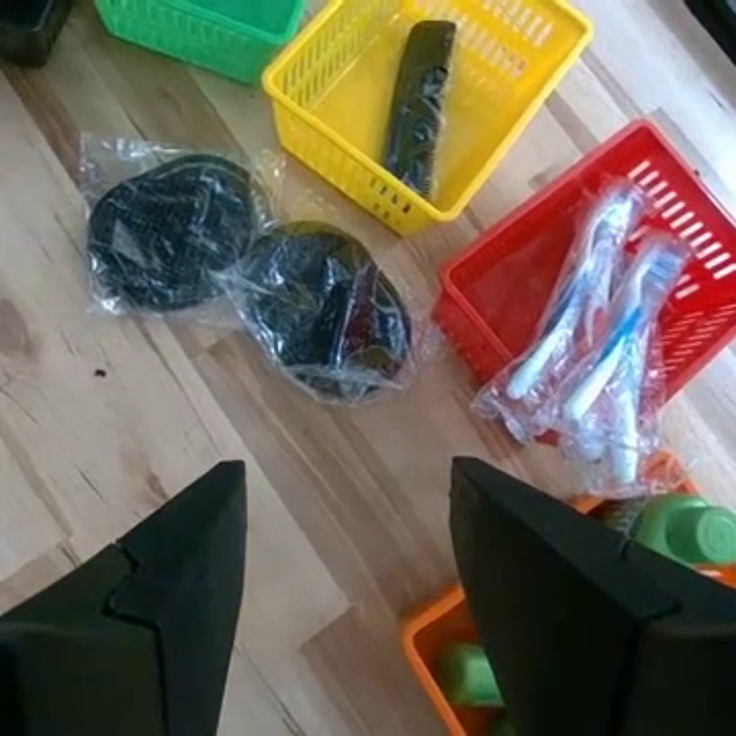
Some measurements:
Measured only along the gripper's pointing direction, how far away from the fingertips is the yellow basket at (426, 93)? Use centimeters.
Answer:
30.3 cm.
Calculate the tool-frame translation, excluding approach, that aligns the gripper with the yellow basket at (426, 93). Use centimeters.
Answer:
Right 6.2 cm, then up 7.0 cm.
